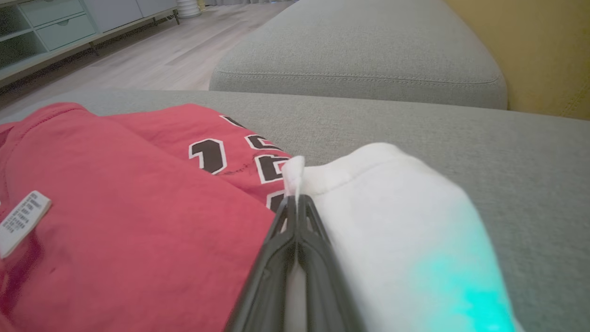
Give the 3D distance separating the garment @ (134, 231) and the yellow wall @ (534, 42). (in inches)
About 22.3 in, straight-line.
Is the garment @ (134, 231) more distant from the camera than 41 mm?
yes
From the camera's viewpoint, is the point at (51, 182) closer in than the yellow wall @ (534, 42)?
yes
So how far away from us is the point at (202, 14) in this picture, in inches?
119.6 in from the camera.
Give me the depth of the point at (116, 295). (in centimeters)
I'd estimate 7.4 cm.
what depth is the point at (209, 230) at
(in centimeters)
9.1 cm or so.
